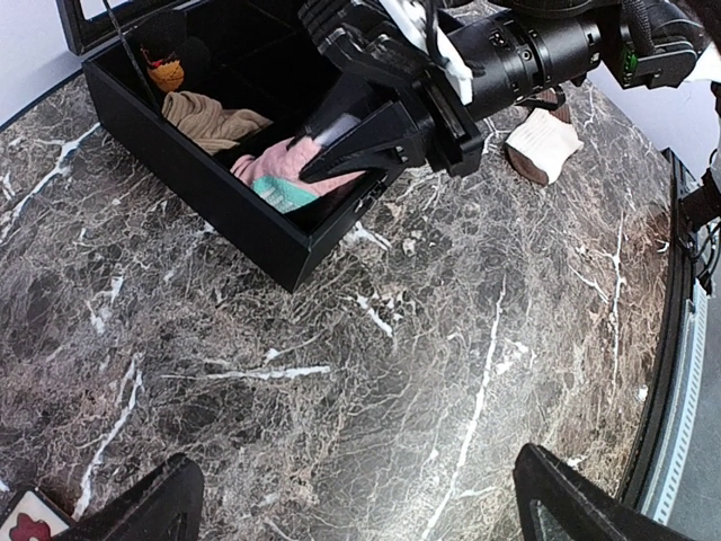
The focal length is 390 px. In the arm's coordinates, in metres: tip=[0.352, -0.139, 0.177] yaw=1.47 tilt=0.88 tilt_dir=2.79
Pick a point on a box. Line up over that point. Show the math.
Box: pixel (268, 70)
Spot straight below the gripper: (290, 452)
Error right in the picture ≈ -0.043 m
Error up in the picture ≈ 0.294 m
Picture right, in the arm's axes = (cos(yaw), sin(yaw)) = (cos(1.47), sin(1.47)) = (0.101, 0.995)
Picture up, in the arm's axes = (-sin(yaw), cos(yaw)) = (-0.995, 0.101)
Move = error right · picture right + error up · picture up = -0.043 · (0.101, 0.995) + 0.294 · (-0.995, 0.101) = (-0.297, -0.013) m
Goal = tip + move = (0.352, -0.139) + (-0.297, -0.013) = (0.055, -0.152) m
Length of the move = √((-0.297)² + (-0.013)²) = 0.297 m
Lined up already (within 0.02 m)? 0.297 ≥ 0.02, so no
